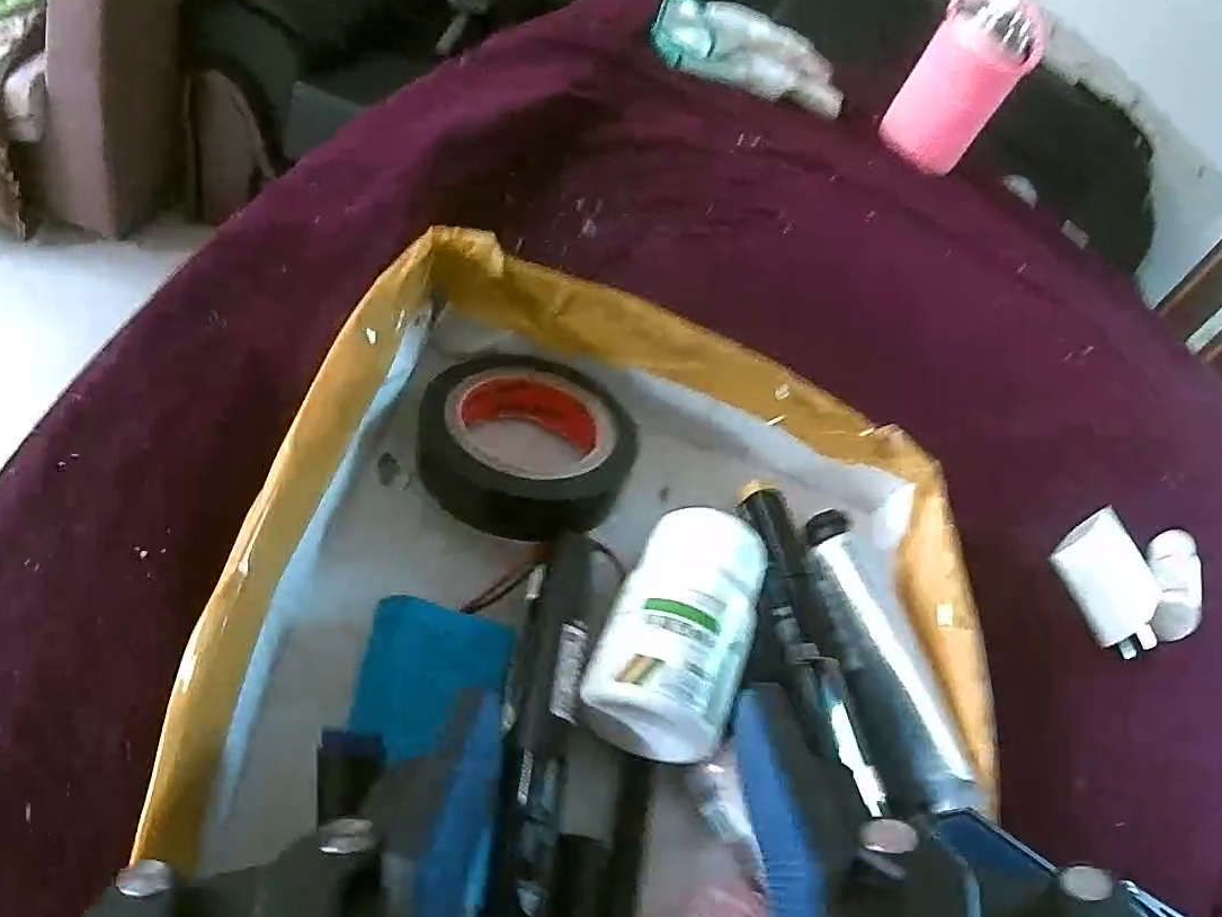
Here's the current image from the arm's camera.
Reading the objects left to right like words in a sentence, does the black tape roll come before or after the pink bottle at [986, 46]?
Before
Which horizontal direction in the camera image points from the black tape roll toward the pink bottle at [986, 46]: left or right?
Right
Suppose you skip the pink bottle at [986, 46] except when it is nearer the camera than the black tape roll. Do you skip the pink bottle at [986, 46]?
Yes
